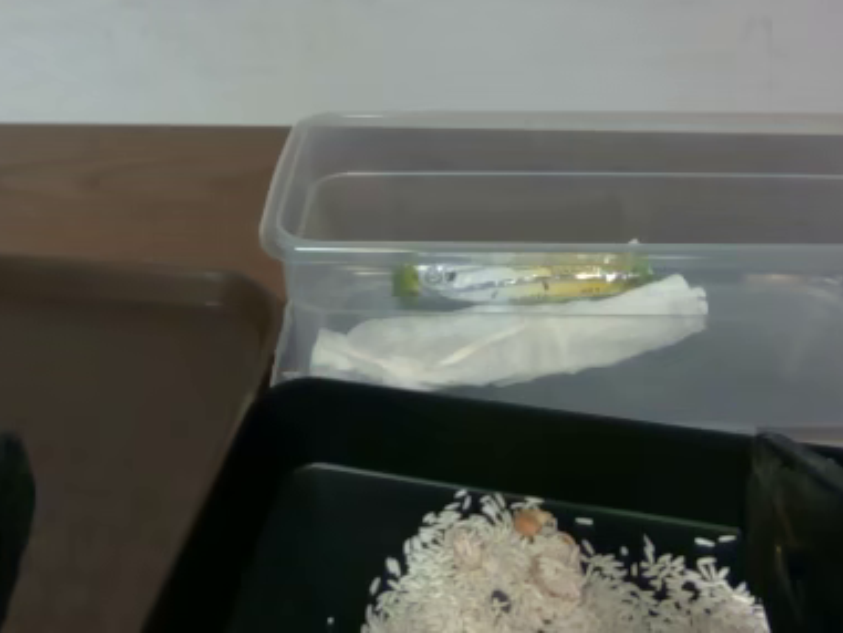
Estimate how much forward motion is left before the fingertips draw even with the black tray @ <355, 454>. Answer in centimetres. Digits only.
16
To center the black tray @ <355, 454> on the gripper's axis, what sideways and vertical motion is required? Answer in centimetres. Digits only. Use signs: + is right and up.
(-1, -14)
